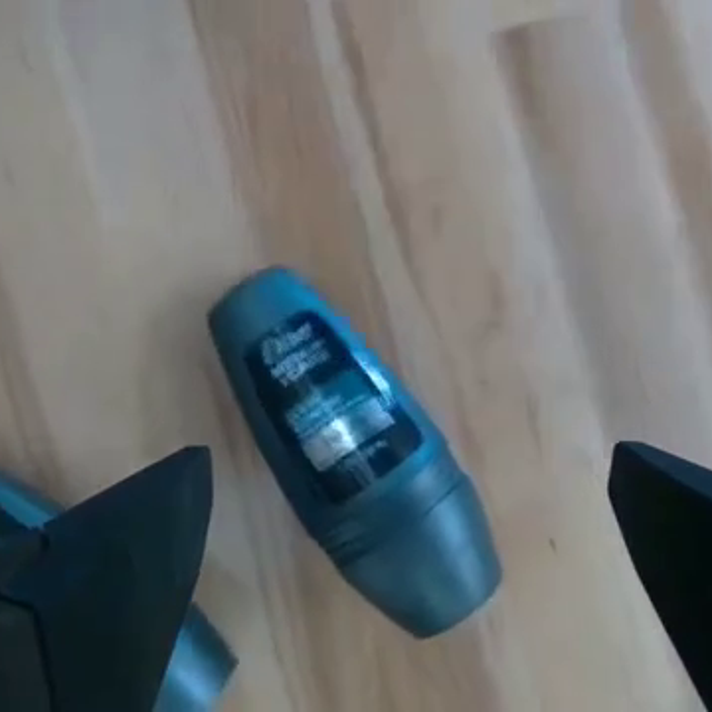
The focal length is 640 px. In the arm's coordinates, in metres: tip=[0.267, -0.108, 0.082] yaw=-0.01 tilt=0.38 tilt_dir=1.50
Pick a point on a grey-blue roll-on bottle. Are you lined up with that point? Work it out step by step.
Grey-blue roll-on bottle: at (351, 453)
Going straight down, the gripper lands at: (400, 435)
Error right in the image ≈ -0.012 m
Error up in the image ≈ -0.005 m
Image right, in the arm's axes = (cos(yaw), sin(yaw)) = (cos(-0.01), sin(-0.01)) = (1.000, -0.010)
Image up, in the arm's axes = (-sin(yaw), cos(yaw)) = (0.010, 1.000)
Move = error right * image right + error up * image up = -0.012 * (1.000, -0.010) + (-0.005) * (0.010, 1.000) = (-0.012, -0.005) m
New position = tip + move = (0.267, -0.108) + (-0.012, -0.005) = (0.255, -0.113) m
Distance to move = sqrt((-0.012)^2 + (-0.005)^2) = 0.013 m
Lined up (within 0.02 m)? 0.013 < 0.02, so yes
